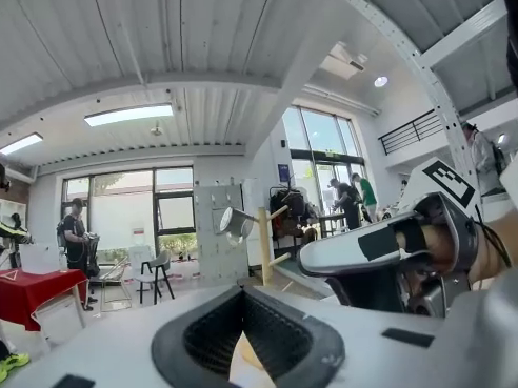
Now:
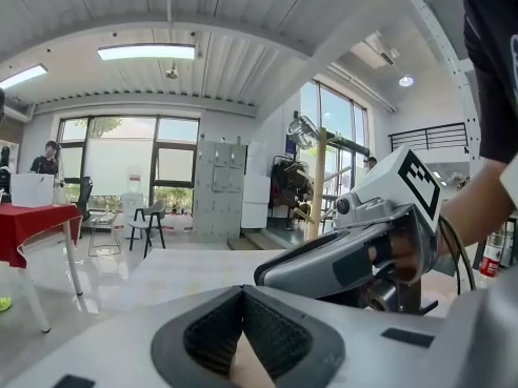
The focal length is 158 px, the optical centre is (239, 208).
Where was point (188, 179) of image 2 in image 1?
[191, 224]
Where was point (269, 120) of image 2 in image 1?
[258, 154]
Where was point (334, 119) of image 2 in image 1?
[321, 137]
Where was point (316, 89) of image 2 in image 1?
[297, 113]
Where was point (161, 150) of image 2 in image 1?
[161, 201]
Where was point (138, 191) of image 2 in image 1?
[143, 243]
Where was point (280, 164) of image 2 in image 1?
[277, 195]
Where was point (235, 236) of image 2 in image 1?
[244, 275]
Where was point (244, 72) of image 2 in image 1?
[224, 115]
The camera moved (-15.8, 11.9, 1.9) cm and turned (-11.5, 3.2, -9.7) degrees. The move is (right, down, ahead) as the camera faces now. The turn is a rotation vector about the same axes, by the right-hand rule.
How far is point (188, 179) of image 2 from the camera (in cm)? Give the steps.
In image 1: (191, 224)
Lens distortion: small
Without the rotation = (191, 224) rotated by (11.5, -3.2, 9.7) degrees = (182, 183)
Disparity in x = 182 - 188 = -6 px, too small to triangulate
Depth by eye ~ 341.1 cm
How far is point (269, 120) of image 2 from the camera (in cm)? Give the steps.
In image 1: (258, 154)
Lens distortion: too large to triangulate
Depth by eye ~ 342.4 cm
